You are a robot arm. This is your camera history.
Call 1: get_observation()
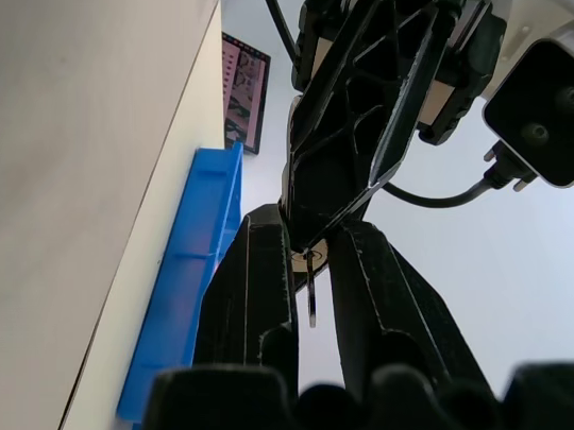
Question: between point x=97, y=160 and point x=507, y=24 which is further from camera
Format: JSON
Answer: {"result": "point x=97, y=160"}

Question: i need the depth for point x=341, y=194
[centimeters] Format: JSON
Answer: {"result_cm": 9.0}

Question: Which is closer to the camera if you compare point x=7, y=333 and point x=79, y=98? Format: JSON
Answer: {"result": "point x=7, y=333"}

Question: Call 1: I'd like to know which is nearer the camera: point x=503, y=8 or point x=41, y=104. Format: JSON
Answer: {"result": "point x=503, y=8"}

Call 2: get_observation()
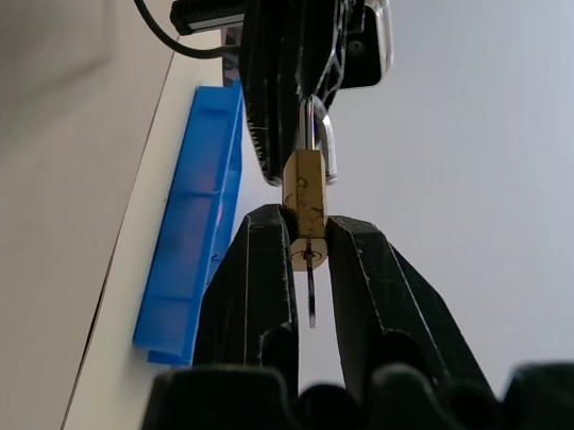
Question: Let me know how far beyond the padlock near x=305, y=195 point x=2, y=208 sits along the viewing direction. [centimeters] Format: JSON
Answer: {"result_cm": 6.2}

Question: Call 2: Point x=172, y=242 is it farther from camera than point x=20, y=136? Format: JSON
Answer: {"result": true}

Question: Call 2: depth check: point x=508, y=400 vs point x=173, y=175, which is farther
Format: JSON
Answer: {"result": "point x=173, y=175"}

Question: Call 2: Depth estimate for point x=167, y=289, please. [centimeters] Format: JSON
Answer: {"result_cm": 37.8}

